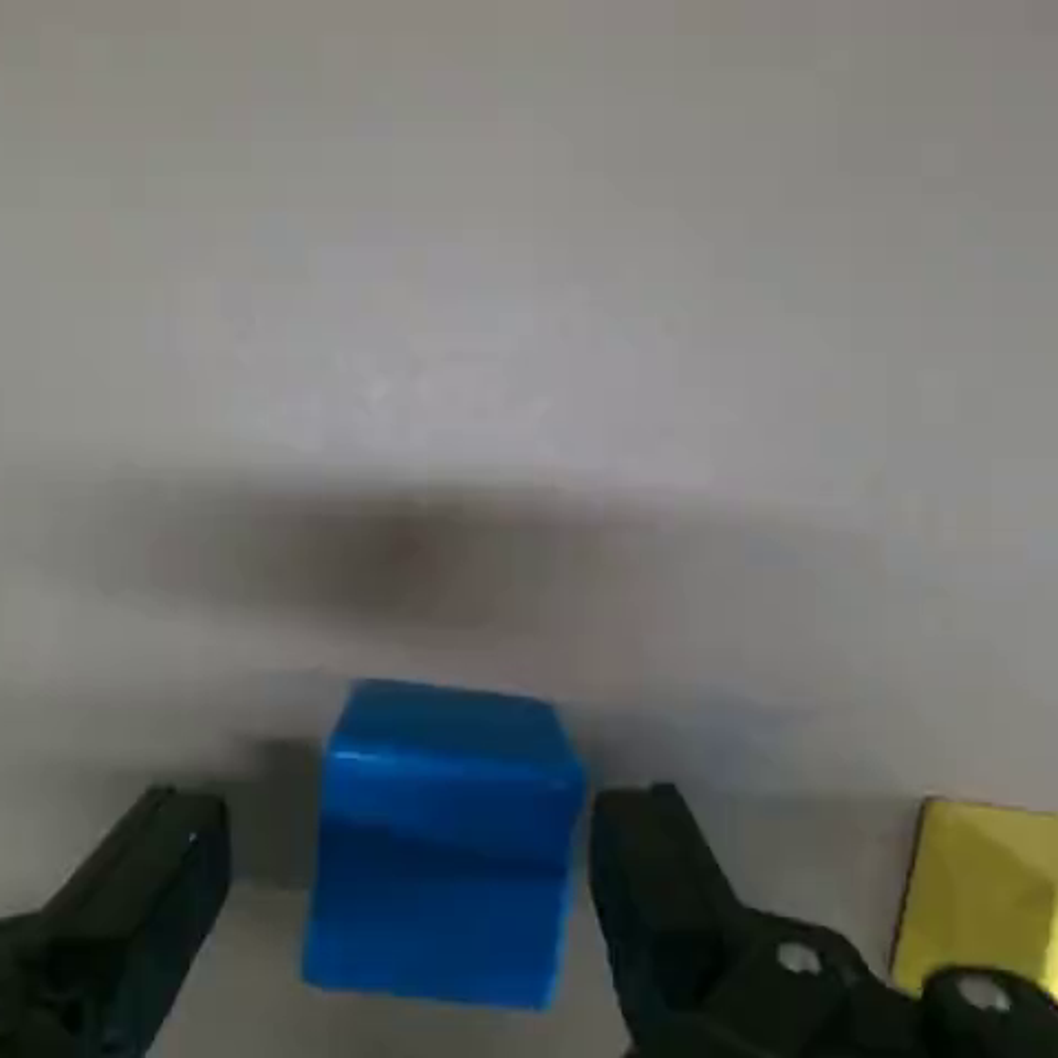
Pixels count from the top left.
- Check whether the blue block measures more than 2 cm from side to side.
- yes
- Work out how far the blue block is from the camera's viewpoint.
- approximately 15.8 cm
